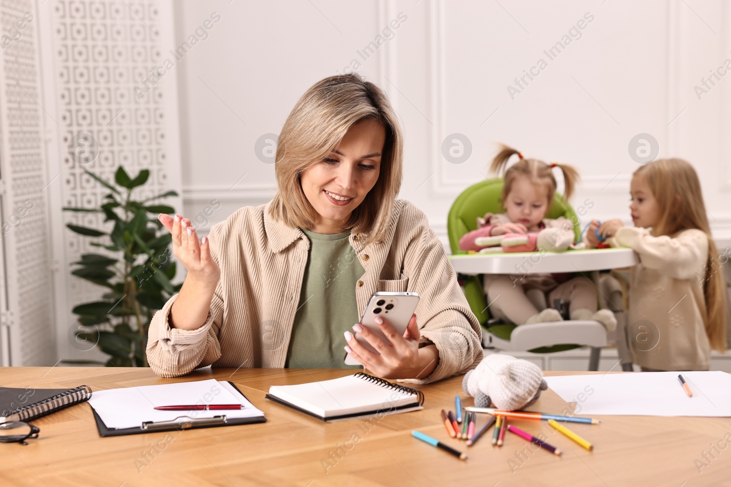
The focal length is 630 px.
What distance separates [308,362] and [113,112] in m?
2.37

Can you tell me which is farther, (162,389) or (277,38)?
(277,38)

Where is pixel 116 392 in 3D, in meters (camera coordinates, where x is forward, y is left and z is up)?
(1.22, 0.48, -0.29)

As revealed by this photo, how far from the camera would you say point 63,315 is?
3381mm

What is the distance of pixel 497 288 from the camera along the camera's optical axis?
272cm

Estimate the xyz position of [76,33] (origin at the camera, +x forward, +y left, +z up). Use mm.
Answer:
(3260, 1504, 1092)

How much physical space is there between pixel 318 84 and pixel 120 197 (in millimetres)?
1912

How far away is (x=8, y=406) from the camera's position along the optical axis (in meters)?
1.10

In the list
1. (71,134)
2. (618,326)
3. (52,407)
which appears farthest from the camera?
(71,134)

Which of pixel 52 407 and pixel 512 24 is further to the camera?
pixel 512 24

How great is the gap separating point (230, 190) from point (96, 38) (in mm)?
1045

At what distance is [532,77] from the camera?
3546mm

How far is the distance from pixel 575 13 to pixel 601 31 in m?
0.18

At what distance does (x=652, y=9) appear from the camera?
3.51m

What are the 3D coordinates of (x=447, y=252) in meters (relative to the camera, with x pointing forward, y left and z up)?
(3.57, -0.47, -0.05)

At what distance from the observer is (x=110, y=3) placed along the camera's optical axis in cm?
327

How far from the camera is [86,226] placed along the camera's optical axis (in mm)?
3320

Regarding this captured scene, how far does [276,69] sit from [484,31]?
119 centimetres

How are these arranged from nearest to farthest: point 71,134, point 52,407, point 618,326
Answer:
point 52,407, point 618,326, point 71,134

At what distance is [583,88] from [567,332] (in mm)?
1619

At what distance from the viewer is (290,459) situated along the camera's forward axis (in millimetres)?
909

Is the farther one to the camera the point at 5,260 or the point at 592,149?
the point at 592,149

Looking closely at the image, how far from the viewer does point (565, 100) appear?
3572mm
